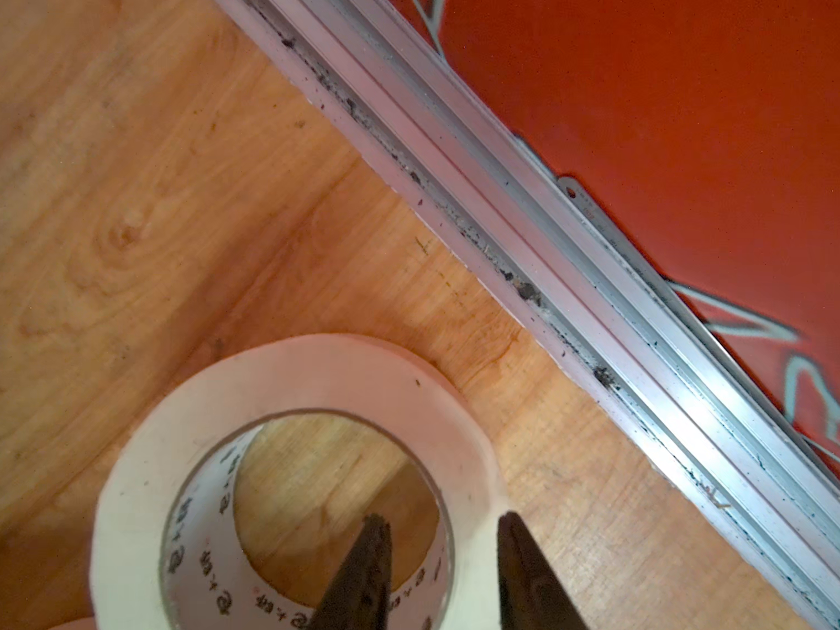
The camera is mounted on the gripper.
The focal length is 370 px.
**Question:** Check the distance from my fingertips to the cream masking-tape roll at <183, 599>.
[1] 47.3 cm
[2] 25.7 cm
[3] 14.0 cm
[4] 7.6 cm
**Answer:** [4]

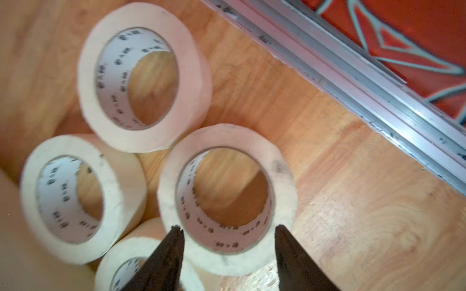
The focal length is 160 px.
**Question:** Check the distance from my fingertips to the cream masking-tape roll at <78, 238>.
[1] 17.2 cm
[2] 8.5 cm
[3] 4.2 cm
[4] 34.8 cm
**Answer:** [1]

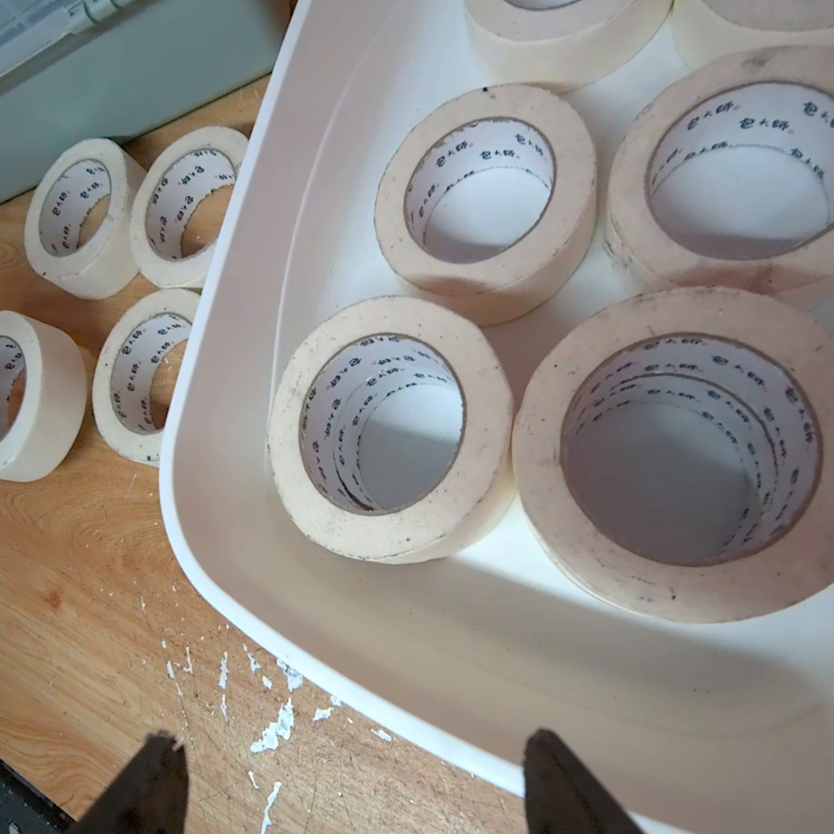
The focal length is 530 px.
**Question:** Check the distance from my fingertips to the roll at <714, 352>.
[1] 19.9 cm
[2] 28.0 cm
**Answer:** [1]

